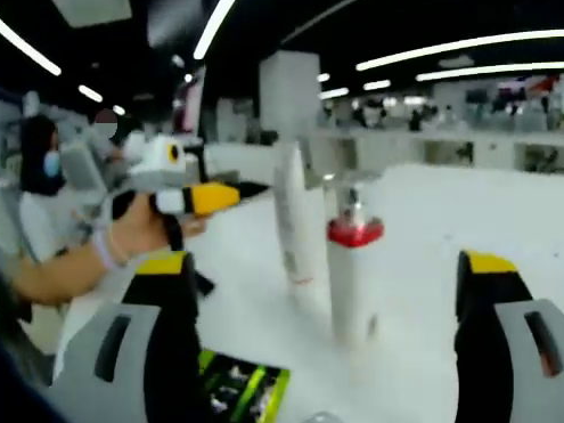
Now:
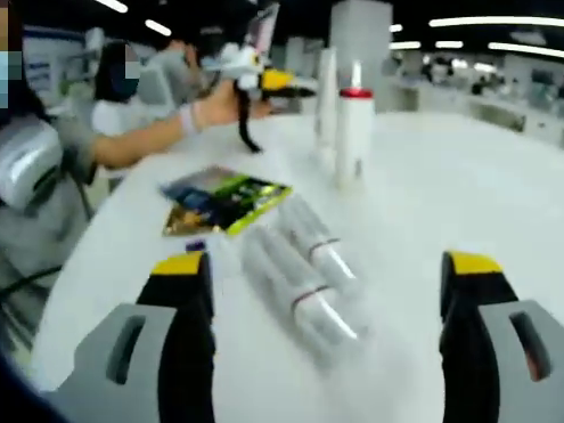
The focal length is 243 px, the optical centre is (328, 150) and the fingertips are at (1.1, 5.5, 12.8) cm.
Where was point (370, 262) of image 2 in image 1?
out of view
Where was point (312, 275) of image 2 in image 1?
out of view
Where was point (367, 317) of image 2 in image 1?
out of view
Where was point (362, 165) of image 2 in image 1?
[377, 319]
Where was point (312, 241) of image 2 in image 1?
out of view
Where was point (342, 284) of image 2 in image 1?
out of view
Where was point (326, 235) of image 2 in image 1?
out of view
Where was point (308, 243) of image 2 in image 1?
out of view
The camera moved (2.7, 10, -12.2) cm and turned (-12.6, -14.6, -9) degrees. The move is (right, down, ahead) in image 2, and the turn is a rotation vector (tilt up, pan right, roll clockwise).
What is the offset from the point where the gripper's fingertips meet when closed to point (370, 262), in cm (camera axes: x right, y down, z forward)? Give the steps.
Match in image 1: out of view, so can't triangulate
Estimated depth ≈ 19.1 cm
Right of the camera ≈ 3.7 cm
Down from the camera ≈ 9.7 cm
From the fingertips = (right, down, depth) - fingertips = (3.7, 9.7, 19.1) - (1.1, 5.5, 12.8) = (2.6, 4.2, 6.3) cm
If I closed now, would that point be between the fingertips? no
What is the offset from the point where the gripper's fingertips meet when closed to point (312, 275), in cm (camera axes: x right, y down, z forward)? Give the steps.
Match in image 1: out of view, so can't triangulate
Estimated depth ≈ 14.5 cm
Right of the camera ≈ -1.0 cm
Down from the camera ≈ 8.3 cm
From the fingertips = (right, down, depth) - fingertips = (-1.0, 8.3, 14.5) - (1.1, 5.5, 12.8) = (-2.1, 2.8, 1.7) cm
If I closed now, would that point be between the fingertips? no
